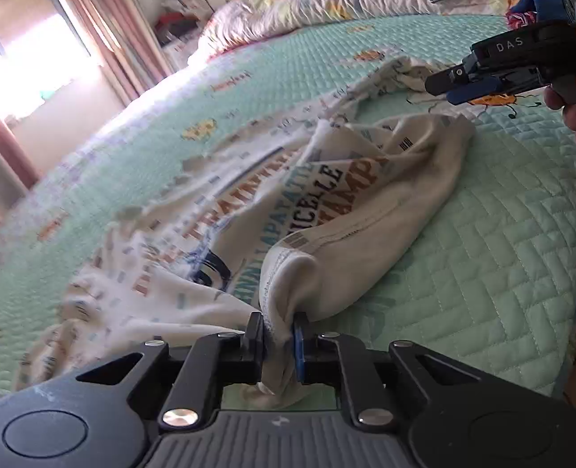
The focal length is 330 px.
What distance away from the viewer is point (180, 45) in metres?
2.059

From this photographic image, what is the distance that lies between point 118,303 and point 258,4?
4.787ft

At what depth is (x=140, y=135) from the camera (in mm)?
824

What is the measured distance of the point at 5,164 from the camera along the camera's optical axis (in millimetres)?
1571

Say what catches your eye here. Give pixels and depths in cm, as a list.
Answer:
- mint quilted bedspread (498,268): 17.6 cm
- cream lettered cotton garment (320,201): 21.2 cm

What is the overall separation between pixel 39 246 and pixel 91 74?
206.7cm

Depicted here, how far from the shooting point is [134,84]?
2117 mm

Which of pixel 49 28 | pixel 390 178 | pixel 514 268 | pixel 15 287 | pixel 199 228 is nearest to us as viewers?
pixel 514 268

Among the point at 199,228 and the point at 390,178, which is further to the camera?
the point at 199,228

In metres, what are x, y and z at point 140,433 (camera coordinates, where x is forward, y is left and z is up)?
(0.052, 0.029, -0.039)

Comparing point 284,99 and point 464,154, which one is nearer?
point 464,154

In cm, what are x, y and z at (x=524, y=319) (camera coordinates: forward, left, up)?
(14.8, -13.3, -4.7)

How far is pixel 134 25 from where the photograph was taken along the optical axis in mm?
1932

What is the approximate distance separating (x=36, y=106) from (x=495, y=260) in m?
2.672

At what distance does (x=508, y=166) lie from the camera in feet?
0.759

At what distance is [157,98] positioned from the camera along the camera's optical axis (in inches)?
48.77

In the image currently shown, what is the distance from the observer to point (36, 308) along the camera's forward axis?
371 mm

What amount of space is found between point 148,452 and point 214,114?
66.9 cm
